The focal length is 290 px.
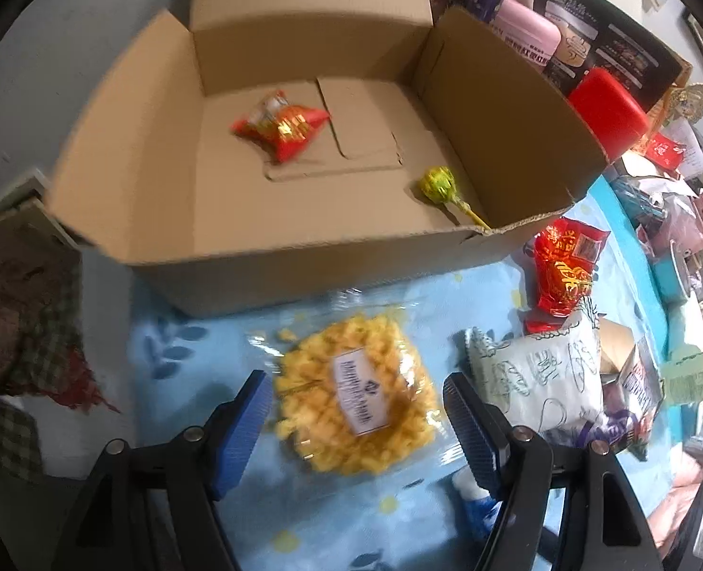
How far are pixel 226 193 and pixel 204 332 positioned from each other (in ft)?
0.33

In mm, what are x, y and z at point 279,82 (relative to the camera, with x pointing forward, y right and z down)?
(243, -75, -210)

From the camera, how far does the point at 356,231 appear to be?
0.647 feet

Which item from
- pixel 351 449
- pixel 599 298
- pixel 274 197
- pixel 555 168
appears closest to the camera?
pixel 351 449

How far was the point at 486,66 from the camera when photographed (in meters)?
0.17

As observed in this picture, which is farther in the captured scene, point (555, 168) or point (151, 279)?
point (555, 168)

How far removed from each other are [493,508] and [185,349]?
215 mm

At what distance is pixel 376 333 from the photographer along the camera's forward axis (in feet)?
0.48

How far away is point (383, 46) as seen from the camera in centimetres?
22.4

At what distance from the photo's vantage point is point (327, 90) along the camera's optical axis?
0.812ft

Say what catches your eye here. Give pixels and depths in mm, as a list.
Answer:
- red snack packet (282, 125): 186 mm
- open cardboard box (133, 132): 98 mm
- green lollipop (439, 184): 199 mm

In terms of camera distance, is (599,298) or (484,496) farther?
(599,298)

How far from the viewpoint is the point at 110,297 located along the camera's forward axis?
153mm

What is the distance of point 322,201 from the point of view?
20.1cm

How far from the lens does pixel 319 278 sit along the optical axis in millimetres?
136

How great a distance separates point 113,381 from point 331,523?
6.37 inches

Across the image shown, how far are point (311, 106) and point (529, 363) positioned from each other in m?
0.27

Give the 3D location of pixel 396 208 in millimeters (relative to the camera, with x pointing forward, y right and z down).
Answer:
(209, 33, -57)
